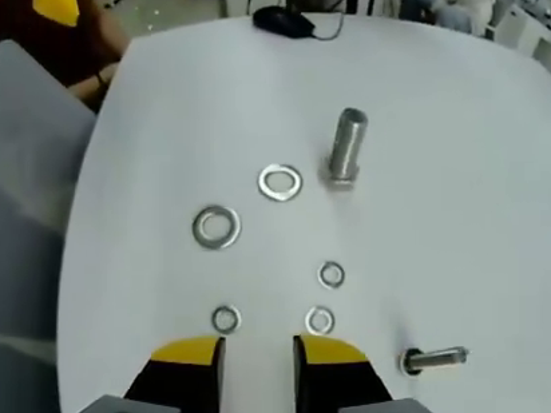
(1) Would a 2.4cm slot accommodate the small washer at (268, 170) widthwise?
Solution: No.
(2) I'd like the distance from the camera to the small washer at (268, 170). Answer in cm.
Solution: 23.3cm from the camera.
